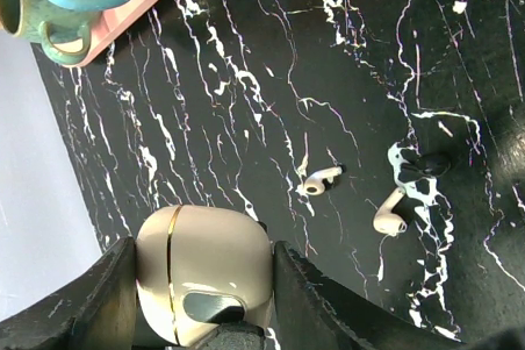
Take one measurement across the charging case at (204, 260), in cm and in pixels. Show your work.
Physical size ≈ 4.2 cm
Opposite edges: (204, 206), (204, 336)
Size in the image = 336 - 206 = 130 px
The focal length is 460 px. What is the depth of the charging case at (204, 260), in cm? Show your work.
Distance = focal length × physical size / size in the image = 460 × 4.2 / 130 = 14.9 cm
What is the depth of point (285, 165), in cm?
36.3
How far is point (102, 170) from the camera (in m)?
0.637
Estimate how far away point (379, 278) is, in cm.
31.9
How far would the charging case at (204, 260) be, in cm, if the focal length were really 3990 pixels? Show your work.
Distance = focal length × physical size / size in the image = 3990 × 4.2 / 130 = 128.9 cm
